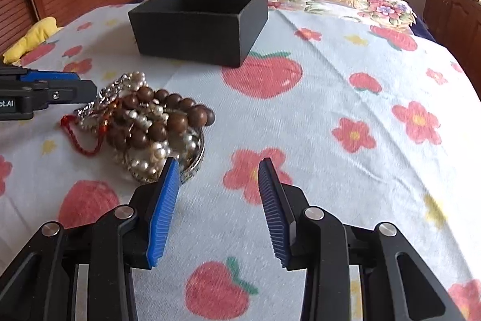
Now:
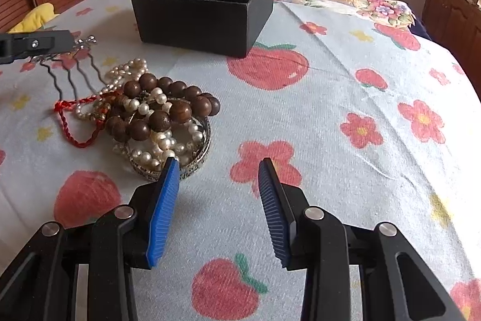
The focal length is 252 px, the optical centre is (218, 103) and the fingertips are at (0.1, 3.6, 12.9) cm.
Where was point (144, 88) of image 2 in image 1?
[142, 101]
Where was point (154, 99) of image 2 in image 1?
[151, 111]
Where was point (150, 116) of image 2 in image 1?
[149, 127]
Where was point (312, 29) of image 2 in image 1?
[306, 35]
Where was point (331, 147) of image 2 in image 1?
[322, 153]
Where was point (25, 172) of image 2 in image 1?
[31, 183]
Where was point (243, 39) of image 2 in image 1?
[236, 49]
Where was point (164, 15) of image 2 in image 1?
[159, 29]
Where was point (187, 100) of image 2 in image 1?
[183, 111]
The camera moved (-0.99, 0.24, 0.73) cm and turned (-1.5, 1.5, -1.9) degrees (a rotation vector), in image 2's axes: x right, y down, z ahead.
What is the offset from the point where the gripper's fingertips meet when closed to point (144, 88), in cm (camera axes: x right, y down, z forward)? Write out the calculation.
Same point in image 1: (142, 101)
Lens distortion: small
Corrected for the turn = (142, 101) rotated by (1.5, -1.5, 1.9) degrees = (135, 92)
Disparity in x = 135 - 144 = -9 px, too small to triangulate
Depth by eye ≈ 18.8 cm
Right of the camera ≈ -5.7 cm
Down from the camera ≈ -1.1 cm
Offset = (right, down, depth) - fingertips = (-5.7, -1.1, 18.8) - (0.1, 3.6, 12.9) = (-5.8, -4.7, 5.9) cm
Would the fingertips close on that exact spot? no
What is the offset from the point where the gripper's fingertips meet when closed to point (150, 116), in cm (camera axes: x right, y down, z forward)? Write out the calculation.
Same point in image 1: (149, 127)
Lens distortion: small
Corrected for the turn = (149, 127) rotated by (1.5, -1.5, 1.9) degrees = (141, 118)
Disparity in x = 141 - 150 = -9 px, too small to triangulate
Depth by eye ≈ 15.1 cm
Right of the camera = (x - centre x) × depth / focal length = (150 - 218) × 15.1 / 252 = -4.1 cm
Down from the camera = (y - centre y) × depth / focal length = (116 - 103) × 15.1 / 252 = 0.8 cm
Offset = (right, down, depth) - fingertips = (-4.1, 0.8, 15.1) - (0.1, 3.6, 12.9) = (-4.2, -2.8, 2.2) cm
Would the fingertips close on that exact spot? no
